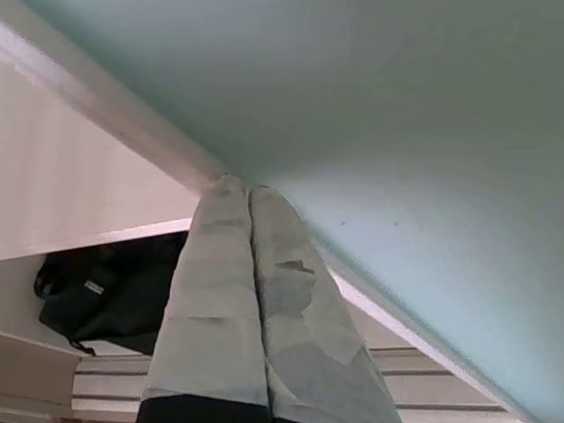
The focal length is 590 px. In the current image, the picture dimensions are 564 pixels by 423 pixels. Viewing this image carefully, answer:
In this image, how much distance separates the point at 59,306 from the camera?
94.0cm

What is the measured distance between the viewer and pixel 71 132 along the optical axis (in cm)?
51.7

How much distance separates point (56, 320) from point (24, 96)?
48.8 centimetres

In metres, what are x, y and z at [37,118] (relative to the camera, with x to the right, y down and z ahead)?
(-0.239, -0.091, 0.549)

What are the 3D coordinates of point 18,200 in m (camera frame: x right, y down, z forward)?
(-0.246, -0.011, 0.520)

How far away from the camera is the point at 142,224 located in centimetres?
44.1

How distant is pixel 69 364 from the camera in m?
1.012

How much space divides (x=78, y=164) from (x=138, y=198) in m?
0.086

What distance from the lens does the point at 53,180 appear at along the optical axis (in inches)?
19.94

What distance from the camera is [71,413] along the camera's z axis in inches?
39.44

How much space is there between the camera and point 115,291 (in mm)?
945

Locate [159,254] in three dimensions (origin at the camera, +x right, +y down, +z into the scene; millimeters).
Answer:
(-199, 69, 927)

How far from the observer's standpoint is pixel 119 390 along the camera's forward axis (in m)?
0.967

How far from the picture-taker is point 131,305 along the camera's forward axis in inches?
35.78
